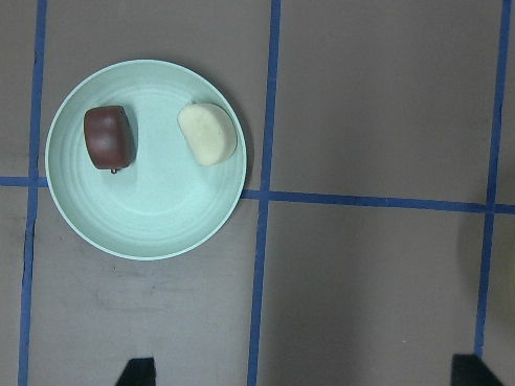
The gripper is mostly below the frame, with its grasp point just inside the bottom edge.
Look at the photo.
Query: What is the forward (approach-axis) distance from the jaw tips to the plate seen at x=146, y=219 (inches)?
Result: About 13.8 inches along the axis.
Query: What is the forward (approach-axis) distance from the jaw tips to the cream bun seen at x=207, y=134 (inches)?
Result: About 12.5 inches along the axis.
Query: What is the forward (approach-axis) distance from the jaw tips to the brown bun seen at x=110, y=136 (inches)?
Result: About 12.4 inches along the axis.
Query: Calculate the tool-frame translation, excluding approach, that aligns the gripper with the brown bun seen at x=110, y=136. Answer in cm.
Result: To center the brown bun seen at x=110, y=136 on the tool axis, the gripper moves 15.9 centimeters left and 8.0 centimeters up.
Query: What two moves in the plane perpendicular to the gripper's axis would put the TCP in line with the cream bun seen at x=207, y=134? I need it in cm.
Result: To line the gripper up with the cream bun seen at x=207, y=134 in its own frame, it should move 6.5 centimeters left and 8.2 centimeters up.
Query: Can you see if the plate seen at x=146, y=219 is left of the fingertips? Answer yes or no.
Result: yes
